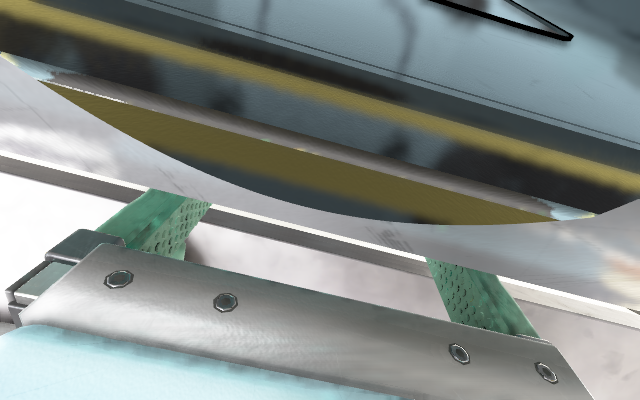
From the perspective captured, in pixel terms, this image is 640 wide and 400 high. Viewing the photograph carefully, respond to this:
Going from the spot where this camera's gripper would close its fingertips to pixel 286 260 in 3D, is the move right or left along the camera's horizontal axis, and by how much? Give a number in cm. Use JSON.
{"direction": "left", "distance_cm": 3.2}

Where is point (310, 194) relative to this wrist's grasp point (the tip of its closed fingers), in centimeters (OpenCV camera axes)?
(-0.5, -0.1, -12.3)

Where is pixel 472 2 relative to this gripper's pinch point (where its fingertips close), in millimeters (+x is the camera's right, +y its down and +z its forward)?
(93, -126, 28)

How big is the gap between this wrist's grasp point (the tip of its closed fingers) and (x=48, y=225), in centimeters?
23.6

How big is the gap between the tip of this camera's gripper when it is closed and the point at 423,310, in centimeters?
16.0

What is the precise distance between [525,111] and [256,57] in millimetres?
58

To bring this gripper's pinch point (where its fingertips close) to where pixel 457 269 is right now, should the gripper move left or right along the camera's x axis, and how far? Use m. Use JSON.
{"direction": "right", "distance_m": 0.053}

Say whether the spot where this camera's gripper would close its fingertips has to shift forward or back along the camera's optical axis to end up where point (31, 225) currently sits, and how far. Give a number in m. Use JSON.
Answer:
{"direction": "forward", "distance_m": 0.076}

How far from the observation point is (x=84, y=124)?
0.016 meters

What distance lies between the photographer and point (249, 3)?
0.072 m

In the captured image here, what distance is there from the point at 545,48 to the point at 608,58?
0.133 ft

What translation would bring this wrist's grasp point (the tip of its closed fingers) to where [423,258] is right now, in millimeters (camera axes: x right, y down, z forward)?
(163, 94, 307)

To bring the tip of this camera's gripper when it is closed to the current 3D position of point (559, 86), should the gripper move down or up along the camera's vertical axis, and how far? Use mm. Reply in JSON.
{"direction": "up", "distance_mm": 34}

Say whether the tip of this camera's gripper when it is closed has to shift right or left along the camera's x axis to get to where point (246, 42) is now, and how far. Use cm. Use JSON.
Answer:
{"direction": "left", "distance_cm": 1.6}

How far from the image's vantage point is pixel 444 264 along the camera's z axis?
129mm

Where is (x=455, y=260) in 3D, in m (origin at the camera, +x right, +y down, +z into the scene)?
(0.011, 0.005, 0.023)

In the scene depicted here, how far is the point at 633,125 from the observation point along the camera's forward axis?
7.4cm

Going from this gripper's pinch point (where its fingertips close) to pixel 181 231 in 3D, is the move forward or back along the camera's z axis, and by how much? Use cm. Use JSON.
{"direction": "back", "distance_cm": 4.4}

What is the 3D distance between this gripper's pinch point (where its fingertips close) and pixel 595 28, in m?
0.191

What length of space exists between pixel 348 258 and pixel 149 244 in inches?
6.83
